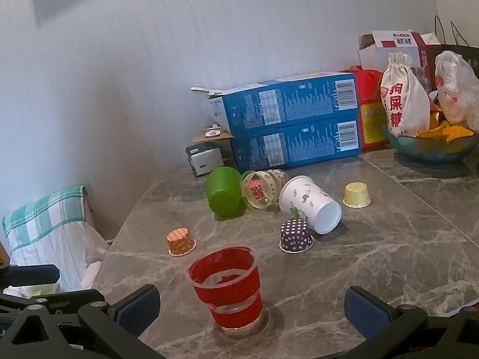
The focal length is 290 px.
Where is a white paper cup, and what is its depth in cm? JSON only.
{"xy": [305, 200], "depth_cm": 40.9}
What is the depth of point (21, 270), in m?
0.193
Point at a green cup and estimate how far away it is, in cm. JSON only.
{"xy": [224, 179], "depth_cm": 53.5}
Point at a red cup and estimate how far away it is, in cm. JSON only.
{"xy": [209, 276], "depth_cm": 30.6}
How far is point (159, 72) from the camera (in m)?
0.776
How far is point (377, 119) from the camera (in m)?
0.656
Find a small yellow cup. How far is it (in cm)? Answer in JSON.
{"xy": [356, 192], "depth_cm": 45.1}
